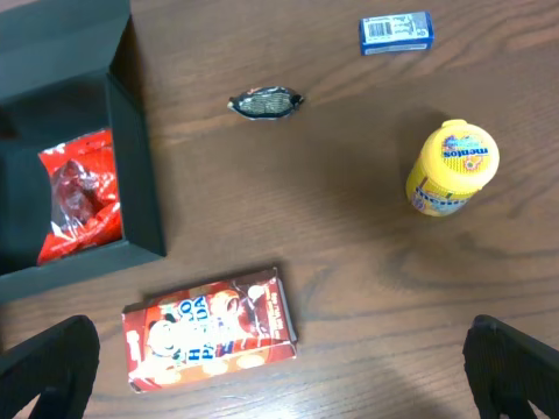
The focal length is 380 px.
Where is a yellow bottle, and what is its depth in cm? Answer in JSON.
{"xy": [454, 169], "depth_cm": 28.7}
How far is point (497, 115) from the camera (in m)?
0.393
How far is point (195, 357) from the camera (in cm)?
31.3
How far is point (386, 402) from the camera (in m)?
0.324
